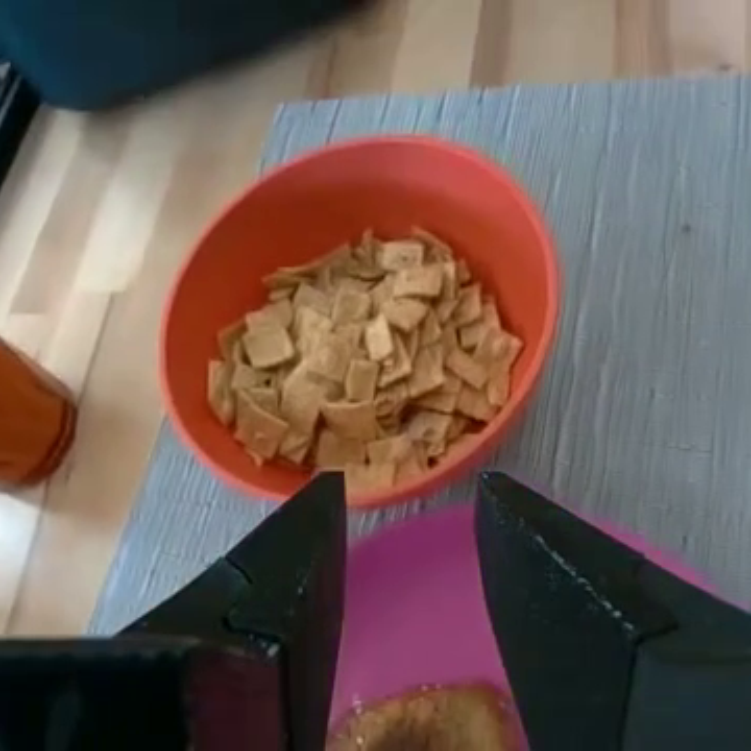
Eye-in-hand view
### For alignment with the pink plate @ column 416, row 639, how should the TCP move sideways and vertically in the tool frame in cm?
Right: 1.4 cm and down: 12.1 cm

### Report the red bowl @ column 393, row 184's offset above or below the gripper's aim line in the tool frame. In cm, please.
Up: 3.7 cm

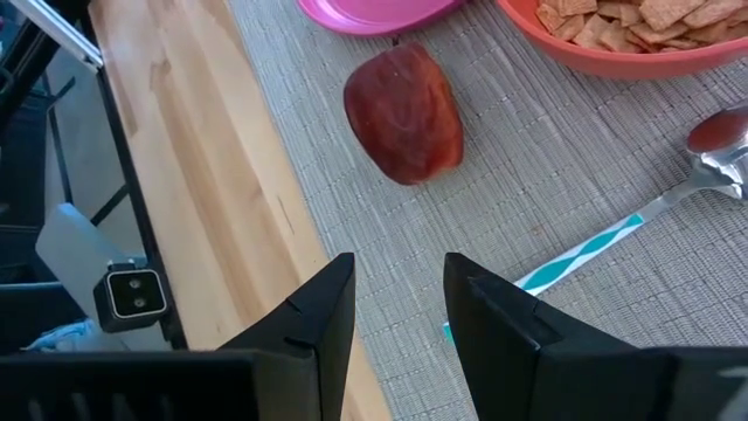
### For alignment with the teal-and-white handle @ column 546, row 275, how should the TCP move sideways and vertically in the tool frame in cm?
Right: 8.3 cm and down: 4.9 cm

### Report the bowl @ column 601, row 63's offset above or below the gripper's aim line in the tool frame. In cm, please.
Up: 5.7 cm

